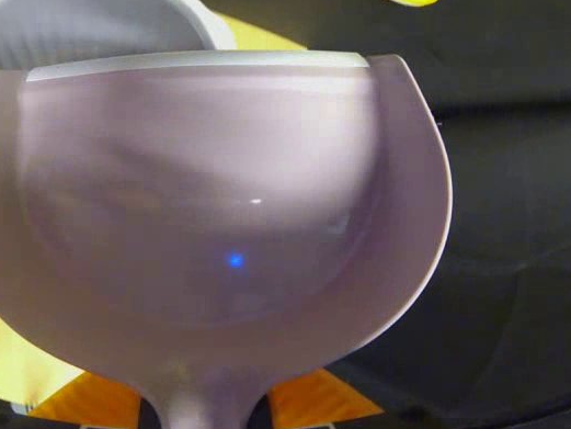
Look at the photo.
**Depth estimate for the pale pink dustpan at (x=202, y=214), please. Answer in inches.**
about 6.1in

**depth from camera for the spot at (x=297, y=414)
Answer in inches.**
about 3.5in

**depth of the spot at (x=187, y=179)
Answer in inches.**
about 6.0in

